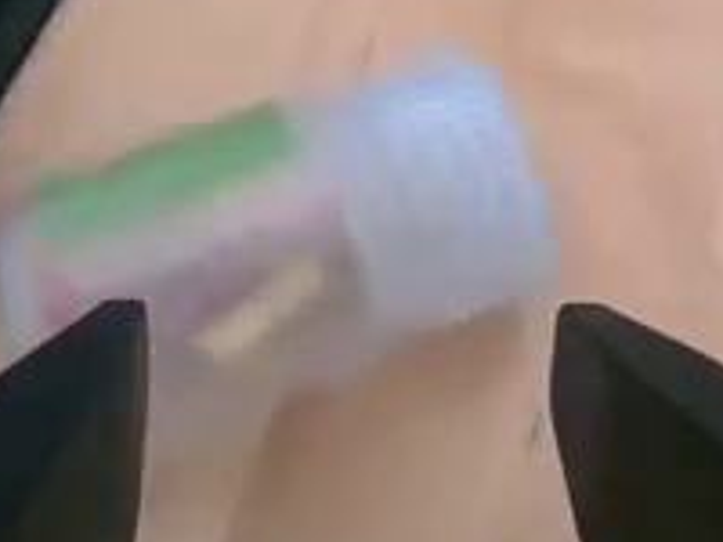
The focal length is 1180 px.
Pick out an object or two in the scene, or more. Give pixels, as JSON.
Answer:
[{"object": "clear plastic vial", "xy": [291, 225]}]

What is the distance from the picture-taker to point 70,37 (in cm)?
17.6

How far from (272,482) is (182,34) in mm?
71

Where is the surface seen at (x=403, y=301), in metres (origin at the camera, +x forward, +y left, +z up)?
(0.142, -0.005, -0.003)

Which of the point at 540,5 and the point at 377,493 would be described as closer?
the point at 377,493

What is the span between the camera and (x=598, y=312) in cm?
10.7

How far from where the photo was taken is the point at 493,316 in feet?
0.504

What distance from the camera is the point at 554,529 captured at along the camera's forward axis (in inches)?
5.57

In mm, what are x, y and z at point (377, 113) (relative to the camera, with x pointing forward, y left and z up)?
(139, -2, 19)

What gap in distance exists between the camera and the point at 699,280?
0.155 meters

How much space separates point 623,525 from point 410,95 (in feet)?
0.206

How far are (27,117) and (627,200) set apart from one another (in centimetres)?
8.7

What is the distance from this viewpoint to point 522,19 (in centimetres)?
17.5

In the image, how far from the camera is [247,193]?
0.135 metres

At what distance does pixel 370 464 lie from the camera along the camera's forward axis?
0.477 feet

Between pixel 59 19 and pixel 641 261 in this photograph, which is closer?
pixel 641 261

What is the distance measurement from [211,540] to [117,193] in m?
0.043
